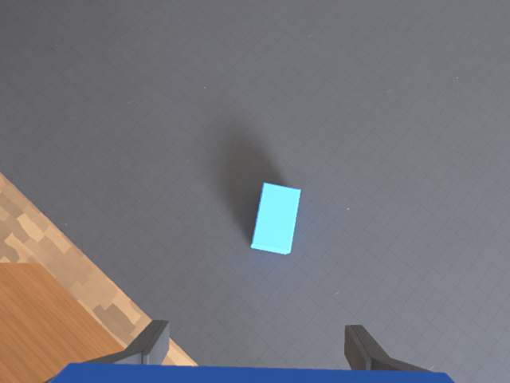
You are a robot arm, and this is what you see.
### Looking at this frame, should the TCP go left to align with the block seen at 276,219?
No.

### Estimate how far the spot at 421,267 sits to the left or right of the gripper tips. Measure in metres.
About 0.201 m to the right.

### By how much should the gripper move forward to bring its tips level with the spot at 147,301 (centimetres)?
26.8 cm.

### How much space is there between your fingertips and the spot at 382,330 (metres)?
Roughly 0.330 m.

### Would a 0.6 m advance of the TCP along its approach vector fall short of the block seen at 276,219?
No.

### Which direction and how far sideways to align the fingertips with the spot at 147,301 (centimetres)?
13.2 cm to the left, approximately.

